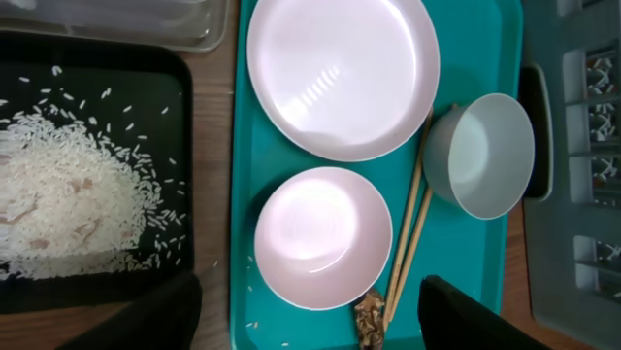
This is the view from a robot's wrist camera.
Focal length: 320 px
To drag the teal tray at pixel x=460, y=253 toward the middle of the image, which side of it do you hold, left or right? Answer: left
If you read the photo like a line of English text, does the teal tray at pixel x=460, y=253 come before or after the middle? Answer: after
